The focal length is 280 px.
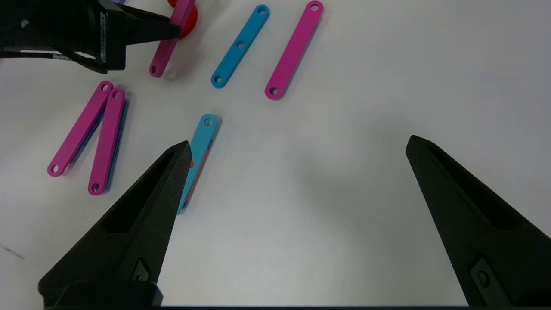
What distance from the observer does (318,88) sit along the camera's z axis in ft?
1.03

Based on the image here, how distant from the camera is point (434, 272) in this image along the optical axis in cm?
25.8

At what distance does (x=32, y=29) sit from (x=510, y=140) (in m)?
0.43

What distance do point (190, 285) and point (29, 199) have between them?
230mm

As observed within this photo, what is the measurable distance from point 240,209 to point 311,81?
0.16 metres

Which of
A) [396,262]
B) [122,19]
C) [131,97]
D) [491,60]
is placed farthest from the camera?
[131,97]

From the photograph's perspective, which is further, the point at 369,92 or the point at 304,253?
the point at 369,92

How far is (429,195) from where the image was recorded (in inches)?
4.06

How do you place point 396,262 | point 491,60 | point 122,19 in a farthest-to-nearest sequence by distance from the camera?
1. point 491,60
2. point 396,262
3. point 122,19

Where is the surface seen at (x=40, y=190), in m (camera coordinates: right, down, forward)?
(-0.287, 0.038, 0.336)

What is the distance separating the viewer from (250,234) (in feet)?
0.95

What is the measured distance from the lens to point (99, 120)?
0.34 meters

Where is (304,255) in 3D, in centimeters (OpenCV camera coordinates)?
(2.7, 9.6, 27.7)

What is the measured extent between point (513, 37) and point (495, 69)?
43 millimetres

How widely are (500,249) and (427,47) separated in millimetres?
301

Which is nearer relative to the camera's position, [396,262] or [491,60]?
[396,262]

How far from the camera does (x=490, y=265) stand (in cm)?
7.2

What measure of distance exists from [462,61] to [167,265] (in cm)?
38.3

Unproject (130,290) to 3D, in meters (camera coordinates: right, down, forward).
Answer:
(-0.033, 0.030, 0.063)

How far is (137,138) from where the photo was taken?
1.089 ft

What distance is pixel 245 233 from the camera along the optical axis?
0.953 feet

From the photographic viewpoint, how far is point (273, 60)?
1.080ft
